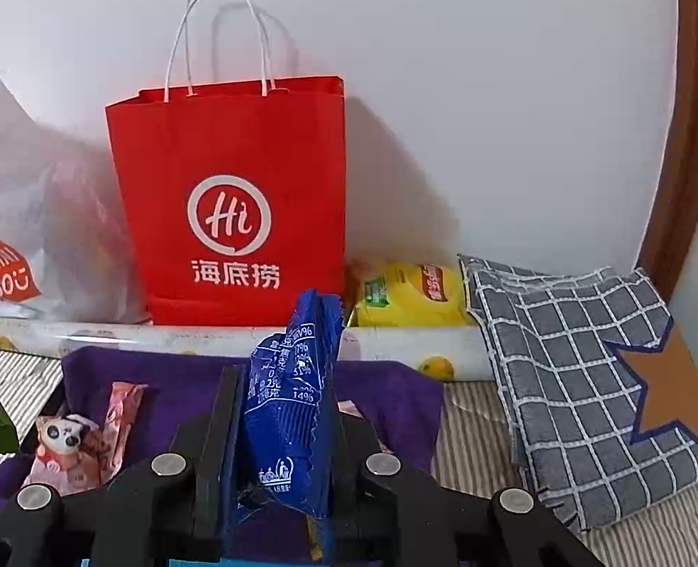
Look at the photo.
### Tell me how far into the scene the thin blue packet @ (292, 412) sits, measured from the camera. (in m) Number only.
0.085

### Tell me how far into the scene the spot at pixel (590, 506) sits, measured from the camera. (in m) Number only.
0.280

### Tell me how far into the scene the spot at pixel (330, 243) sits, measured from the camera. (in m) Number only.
0.414

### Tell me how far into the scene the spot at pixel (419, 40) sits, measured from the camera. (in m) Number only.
0.411

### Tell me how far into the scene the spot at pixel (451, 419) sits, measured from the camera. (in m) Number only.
0.399

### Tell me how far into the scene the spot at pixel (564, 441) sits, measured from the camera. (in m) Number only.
0.330

